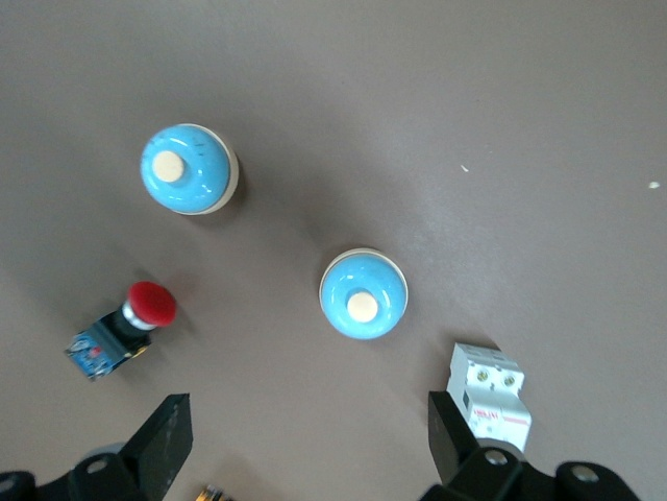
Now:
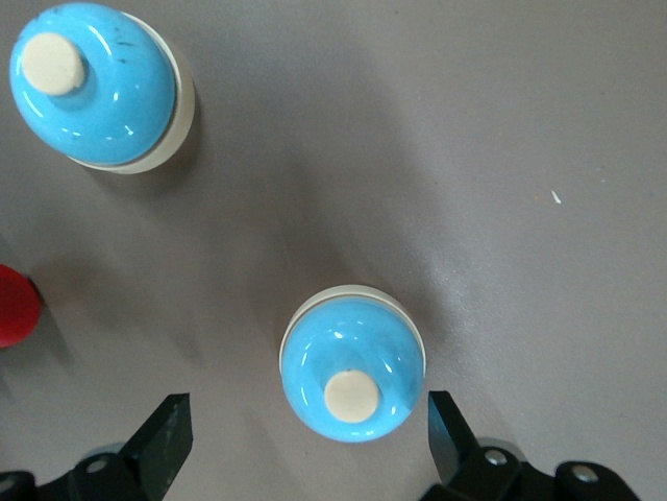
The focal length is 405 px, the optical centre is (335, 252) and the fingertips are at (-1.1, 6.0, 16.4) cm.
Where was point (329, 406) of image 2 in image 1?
[352, 316]
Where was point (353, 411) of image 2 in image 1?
[366, 315]
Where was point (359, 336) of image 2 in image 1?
[360, 274]
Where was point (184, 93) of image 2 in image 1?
[232, 159]
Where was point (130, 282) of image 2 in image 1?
[223, 276]
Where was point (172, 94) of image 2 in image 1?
[227, 163]
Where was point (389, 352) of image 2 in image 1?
[379, 279]
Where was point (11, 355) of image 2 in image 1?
[163, 335]
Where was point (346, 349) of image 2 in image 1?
[355, 282]
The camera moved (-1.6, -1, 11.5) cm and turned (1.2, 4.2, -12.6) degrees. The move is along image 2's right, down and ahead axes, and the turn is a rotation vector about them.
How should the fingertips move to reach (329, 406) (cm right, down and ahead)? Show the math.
In image 1: (352, 316)
Lens distortion: small
With the camera's turn undone = (352, 316) rotated by (-1.2, -4.2, 12.6) degrees = (307, 324)
Parallax in y = 324 - 406 = -82 px
Pixels from centre = 324 - 252 = 72 px
Depth = (focal length * move down - pixels from centre * move ahead) / parallax = (405 * (-1) - 72 * 11.5) / (-82) = (-405 - 828) / (-82) = -1233 / (-82) = 15.0 cm
Right of the camera = (x - centre x) * depth / focal length = (329 - 335) * 15.0 / 405 = -0.2 cm
Down from the camera = (y - centre y) * depth / focal length = (406 - 252) * 15.0 / 405 = 5.7 cm
Offset = (right, down, depth) - fingertips = (-0.2, 5.7, 15.0) - (-1.1, 6.0, 16.4) = (0.9, -0.3, -1.4) cm
Between the fingers? yes
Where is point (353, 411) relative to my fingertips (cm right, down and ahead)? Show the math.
In image 1: (366, 315)
Lens distortion: small
With the camera's turn undone = (366, 315) rotated by (-1.2, -4.2, 12.6) degrees = (321, 326)
Parallax in y = 326 - 411 = -85 px
Pixels from centre = 326 - 252 = 74 px
Depth = (focal length * move down - pixels from centre * move ahead) / parallax = (405 * (-1) - 74 * 11.5) / (-85) = (-405 - 851) / (-85) = -1256 / (-85) = 14.8 cm
Right of the camera = (x - centre x) * depth / focal length = (353 - 335) * 14.8 / 405 = 0.7 cm
Down from the camera = (y - centre y) * depth / focal length = (411 - 252) * 14.8 / 405 = 5.8 cm
Offset = (right, down, depth) - fingertips = (0.7, 5.8, 14.8) - (-1.1, 6.0, 16.4) = (1.8, -0.2, -1.6) cm
Between the fingers? yes
